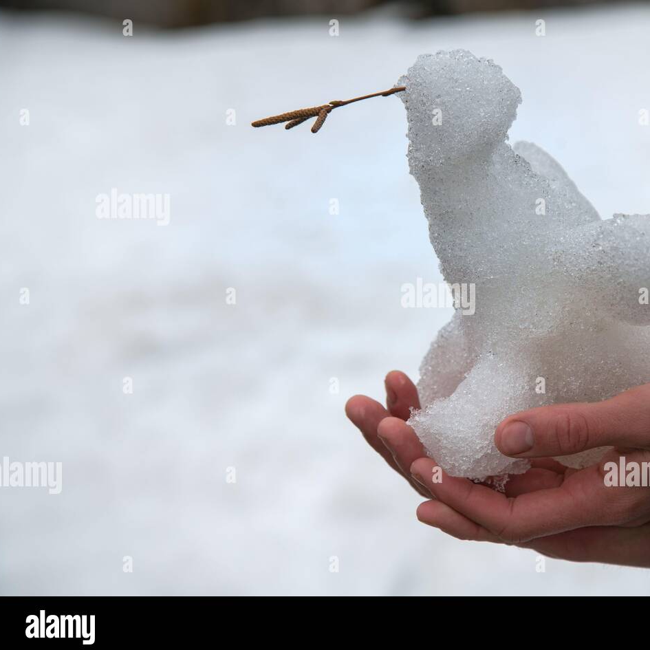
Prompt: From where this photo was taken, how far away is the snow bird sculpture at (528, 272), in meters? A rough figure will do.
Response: Its depth is about 0.63 m.

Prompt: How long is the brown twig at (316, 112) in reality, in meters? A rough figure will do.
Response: around 0.08 m

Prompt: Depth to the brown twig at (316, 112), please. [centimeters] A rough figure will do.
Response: Roughly 61 cm from the viewpoint.

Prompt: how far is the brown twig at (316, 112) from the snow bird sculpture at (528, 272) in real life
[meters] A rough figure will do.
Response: approx 0.13 m

